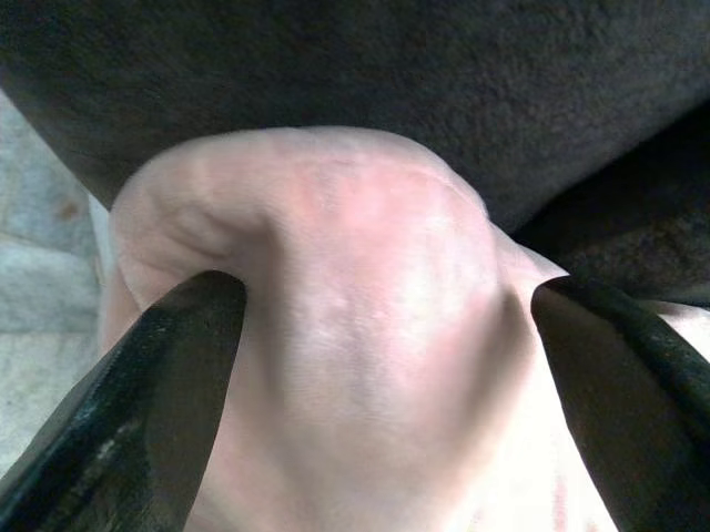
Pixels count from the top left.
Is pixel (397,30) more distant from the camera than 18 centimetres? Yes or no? No
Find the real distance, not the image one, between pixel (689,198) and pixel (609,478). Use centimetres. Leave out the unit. 10.4
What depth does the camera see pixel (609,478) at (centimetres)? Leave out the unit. 7.6
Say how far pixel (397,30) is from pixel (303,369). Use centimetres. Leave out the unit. 6.9
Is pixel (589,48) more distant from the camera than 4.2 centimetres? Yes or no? Yes
